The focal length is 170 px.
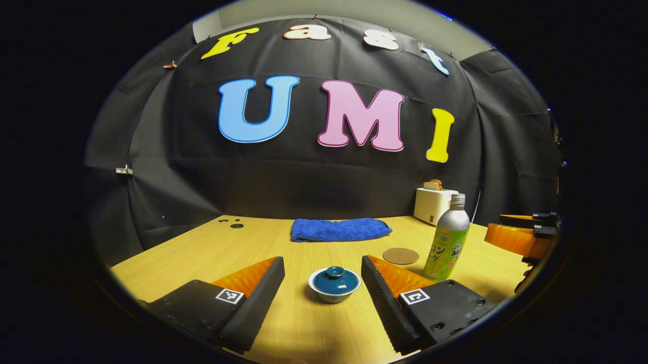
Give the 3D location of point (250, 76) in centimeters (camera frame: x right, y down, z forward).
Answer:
(-28.9, -50.5, 46.3)

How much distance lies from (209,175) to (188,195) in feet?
0.546

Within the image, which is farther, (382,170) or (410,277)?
(382,170)

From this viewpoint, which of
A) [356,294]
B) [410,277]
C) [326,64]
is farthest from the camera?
[326,64]

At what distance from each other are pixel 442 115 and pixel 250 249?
1.048 metres

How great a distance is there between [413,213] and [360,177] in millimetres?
365

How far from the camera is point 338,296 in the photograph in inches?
6.81

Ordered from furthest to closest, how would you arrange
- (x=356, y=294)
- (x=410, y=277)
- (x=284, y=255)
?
(x=284, y=255) → (x=356, y=294) → (x=410, y=277)

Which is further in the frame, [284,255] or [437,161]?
[437,161]

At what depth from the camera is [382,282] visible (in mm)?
86

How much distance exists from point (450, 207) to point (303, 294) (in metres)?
0.302

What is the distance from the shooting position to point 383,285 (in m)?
0.083

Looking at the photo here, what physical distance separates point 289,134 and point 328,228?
398mm

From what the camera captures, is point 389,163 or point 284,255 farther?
point 389,163

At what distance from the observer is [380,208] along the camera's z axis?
677 millimetres

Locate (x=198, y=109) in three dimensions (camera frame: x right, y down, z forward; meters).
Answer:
(-0.515, -0.362, 0.453)

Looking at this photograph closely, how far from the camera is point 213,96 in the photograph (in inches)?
17.80

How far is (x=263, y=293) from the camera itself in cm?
7.9

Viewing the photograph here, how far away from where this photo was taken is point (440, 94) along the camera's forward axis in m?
0.573

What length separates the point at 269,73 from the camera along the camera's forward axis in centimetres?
47.6

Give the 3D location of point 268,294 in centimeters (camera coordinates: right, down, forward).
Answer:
(-3.8, 8.7, 8.6)

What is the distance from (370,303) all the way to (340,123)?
61.1 centimetres

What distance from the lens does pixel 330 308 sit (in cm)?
18.2
